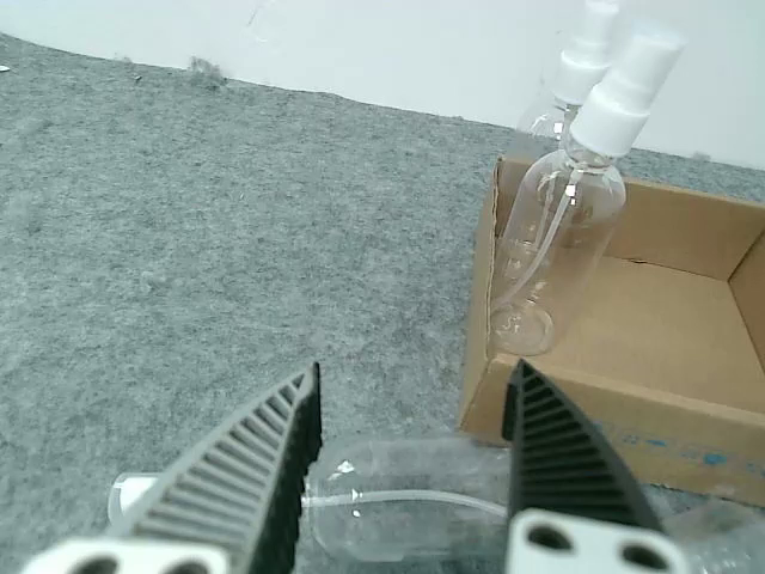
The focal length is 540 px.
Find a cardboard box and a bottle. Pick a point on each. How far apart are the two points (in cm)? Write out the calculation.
Cardboard box: pixel (660, 359), depth ≈ 27.8 cm
Bottle: pixel (569, 202), depth ≈ 22.1 cm
Difference across the image ≈ 9.7 cm
Depth difference = 27.8 - 22.1 = 5.7 cm
Straight-line distance = √(difference across the image² + depth difference²) = √(9.7² + 5.7²) = 11.3 cm
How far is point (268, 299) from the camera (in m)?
0.280
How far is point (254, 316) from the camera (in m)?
0.270
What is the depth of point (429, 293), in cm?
29.7
